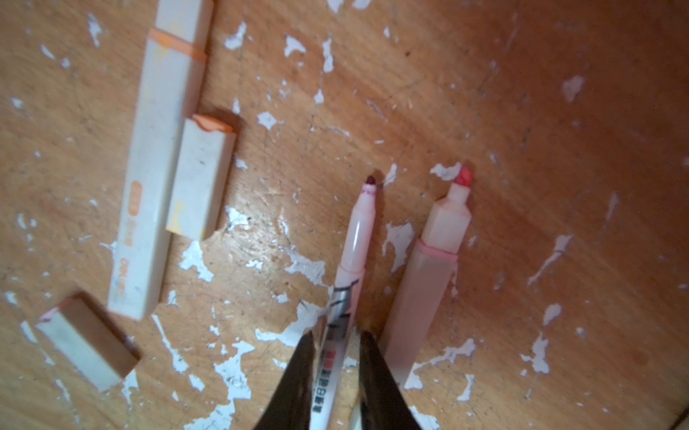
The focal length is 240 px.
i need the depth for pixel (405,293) 0.085 metres
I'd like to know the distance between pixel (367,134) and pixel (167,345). 0.119 metres
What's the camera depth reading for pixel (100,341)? 0.100 metres
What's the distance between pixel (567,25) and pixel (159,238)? 0.147 metres
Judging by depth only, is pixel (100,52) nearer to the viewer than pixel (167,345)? yes
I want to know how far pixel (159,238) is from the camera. 0.085 metres
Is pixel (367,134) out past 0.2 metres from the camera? no
